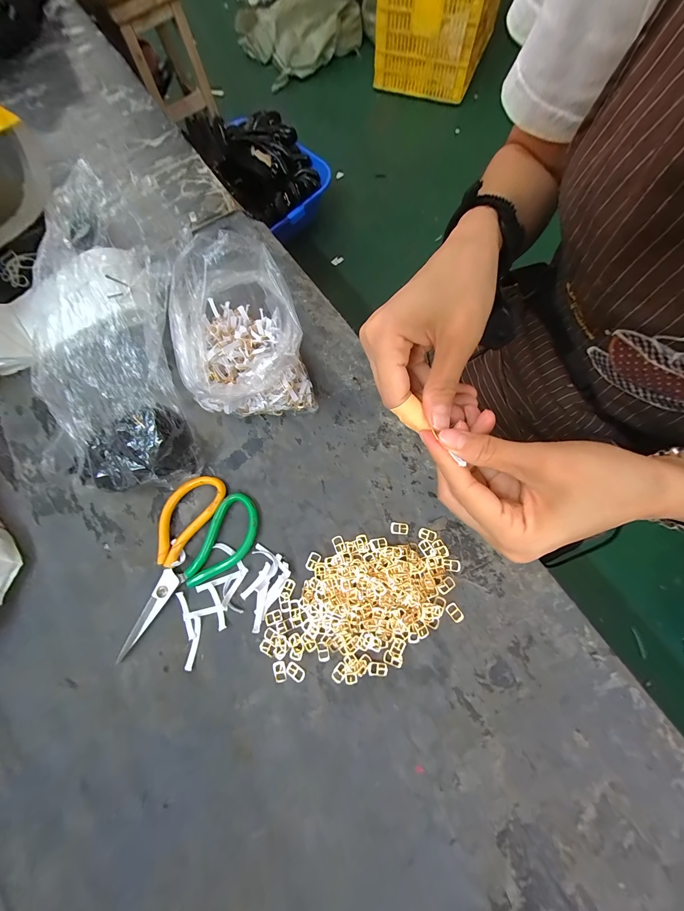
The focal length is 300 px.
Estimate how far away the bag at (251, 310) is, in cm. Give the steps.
Opposite edges: (214, 228), (250, 416)
Actual size ≈ 20.3 cm
Apparent size = sqrt((250 - 214)^2 + (416 - 228)^2) = 191 px
Distance = focal length * actual size / apparent size = 300 * 20.3 / 191 = 31.9 cm
